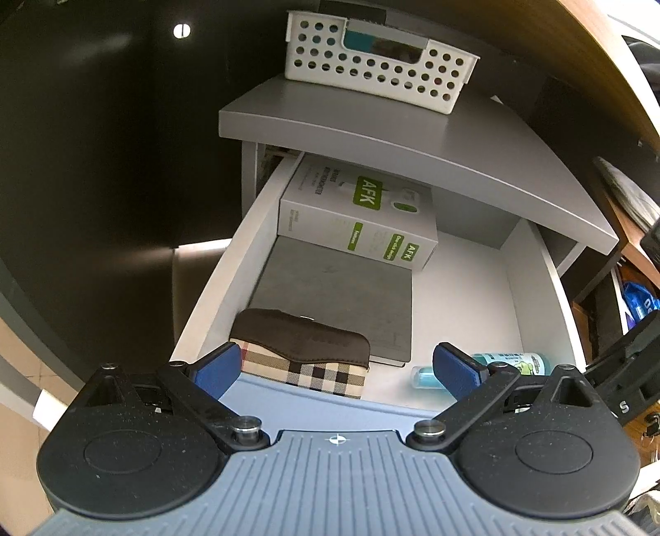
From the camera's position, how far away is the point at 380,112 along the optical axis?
26.6cm

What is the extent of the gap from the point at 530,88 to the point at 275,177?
0.859 meters

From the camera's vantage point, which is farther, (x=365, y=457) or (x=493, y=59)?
(x=493, y=59)

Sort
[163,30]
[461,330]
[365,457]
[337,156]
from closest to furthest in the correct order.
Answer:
[365,457] < [337,156] < [461,330] < [163,30]

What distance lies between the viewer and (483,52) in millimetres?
597

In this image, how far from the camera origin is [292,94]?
262 mm

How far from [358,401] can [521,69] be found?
3.094 ft

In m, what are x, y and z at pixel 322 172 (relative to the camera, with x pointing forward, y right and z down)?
(0.327, -0.018, -0.107)

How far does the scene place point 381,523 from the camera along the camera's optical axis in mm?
38

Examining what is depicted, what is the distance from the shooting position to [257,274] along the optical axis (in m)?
0.274

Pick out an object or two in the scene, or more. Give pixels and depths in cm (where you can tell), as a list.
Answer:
- brown-and-plaid case (300, 351): 22.0 cm
- open drawer (531, 289): 30.9 cm
- grey notebook (338, 297): 28.1 cm
- white box (354, 214): 29.1 cm
- blue spray bottle (512, 360)
- white perforated basket (380, 62): 27.2 cm

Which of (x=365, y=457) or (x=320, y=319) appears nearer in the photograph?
(x=365, y=457)

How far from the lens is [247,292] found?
25.3 cm

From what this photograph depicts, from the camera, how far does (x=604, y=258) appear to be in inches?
14.81

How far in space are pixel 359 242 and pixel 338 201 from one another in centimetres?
4.5

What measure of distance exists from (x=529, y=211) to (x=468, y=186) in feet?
0.209

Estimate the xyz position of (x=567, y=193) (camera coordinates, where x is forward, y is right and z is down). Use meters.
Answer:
(0.257, 0.242, -0.082)

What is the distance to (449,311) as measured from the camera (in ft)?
1.016
